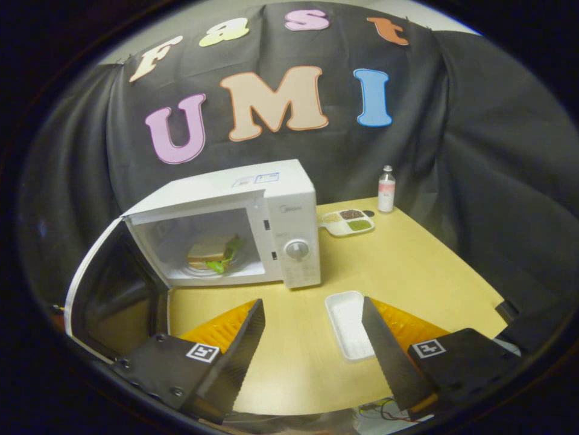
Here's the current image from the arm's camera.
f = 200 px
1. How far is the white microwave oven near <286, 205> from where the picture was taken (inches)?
roughly 11.9 inches
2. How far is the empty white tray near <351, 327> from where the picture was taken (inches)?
roughly 10.9 inches
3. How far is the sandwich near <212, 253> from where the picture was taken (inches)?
roughly 16.7 inches
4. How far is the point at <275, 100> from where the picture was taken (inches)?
roughly 22.4 inches
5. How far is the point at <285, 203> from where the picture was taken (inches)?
roughly 11.8 inches
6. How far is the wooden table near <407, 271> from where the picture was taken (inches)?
roughly 15.1 inches
